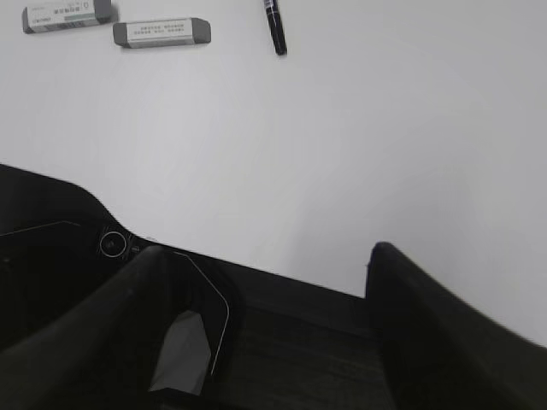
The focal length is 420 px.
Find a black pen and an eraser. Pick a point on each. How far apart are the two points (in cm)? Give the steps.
Black pen: pixel (274, 20), depth ≈ 29.0 cm
Eraser: pixel (179, 32), depth ≈ 28.6 cm
Gap in the image plane ≈ 6.5 cm
Depth gap = 29.0 - 28.6 = 0.4 cm
Straight-line distance = √(gap in the image plane² + depth gap²) = √(6.5² + 0.4²) = 6.5 cm
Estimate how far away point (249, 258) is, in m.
0.289
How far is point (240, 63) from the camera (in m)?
0.297
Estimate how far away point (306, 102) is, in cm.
29.6
